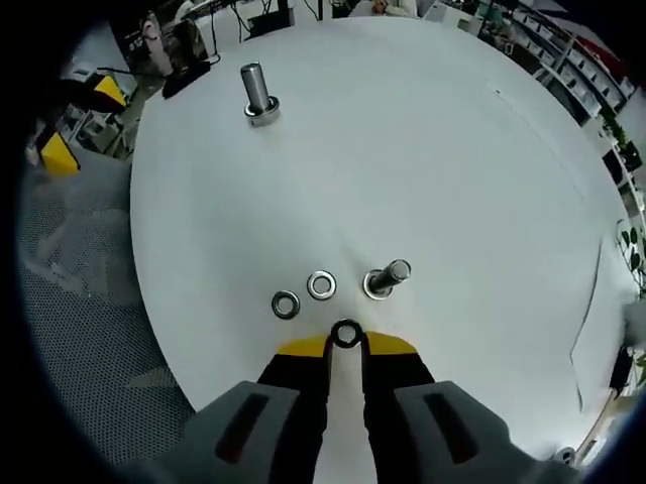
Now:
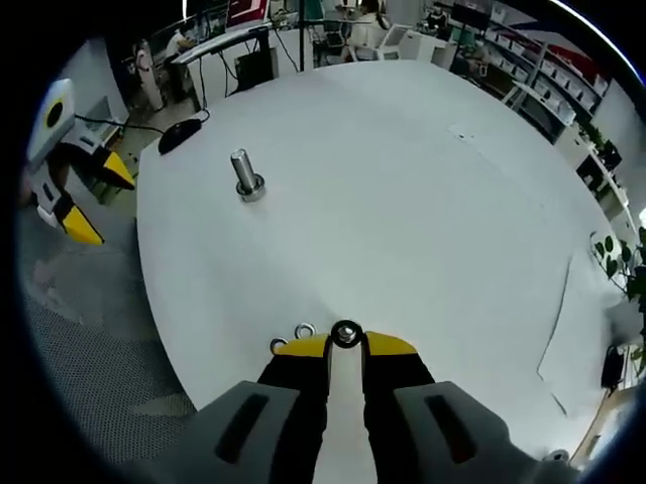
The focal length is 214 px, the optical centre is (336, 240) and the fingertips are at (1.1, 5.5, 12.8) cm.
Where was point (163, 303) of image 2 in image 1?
[148, 253]
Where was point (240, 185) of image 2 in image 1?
[250, 105]
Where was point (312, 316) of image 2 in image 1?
[328, 263]
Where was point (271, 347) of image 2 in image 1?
[273, 303]
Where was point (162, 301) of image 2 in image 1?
[147, 251]
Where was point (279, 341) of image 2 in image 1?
[285, 296]
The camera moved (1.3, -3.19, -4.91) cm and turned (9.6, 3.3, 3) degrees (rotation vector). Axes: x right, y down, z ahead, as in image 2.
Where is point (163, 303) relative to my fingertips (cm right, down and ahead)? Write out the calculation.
In image 1: (148, 253)
Lens distortion: large, but it mostly cancels out here
With the camera's turn undone = (148, 253) rotated by (-9.6, -3.3, -3) degrees = (121, 303)
Parallax in x = 121 - 163 = -42 px
Pixels from centre = 121 - 336 = -215 px
Depth = (focal length * move right - pixels from centre * move ahead) / parallax = (214 * 1.3 - (-215) * (-4.91)) / (-42) = (278.2 - 1055.65) / (-42) = -777.45 / (-42) = 18.5 cm
Right of the camera ≈ -20.9 cm
Down from the camera ≈ 7.6 cm
From the fingertips = (right, down, depth) - fingertips = (-20.9, 7.6, 18.5) - (1.1, 5.5, 12.8) = (-22.0, 2.1, 5.7) cm
Between the fingers? no
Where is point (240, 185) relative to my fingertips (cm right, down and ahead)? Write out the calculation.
In image 1: (250, 105)
Lens distortion: too large to triangulate
Estimated depth ≈ 24.3 cm
Right of the camera ≈ -12.0 cm
Down from the camera ≈ -7.0 cm
From the fingertips = (right, down, depth) - fingertips = (-12.0, -7.0, 24.3) - (1.1, 5.5, 12.8) = (-13.1, -12.5, 11.5) cm
Between the fingers? no
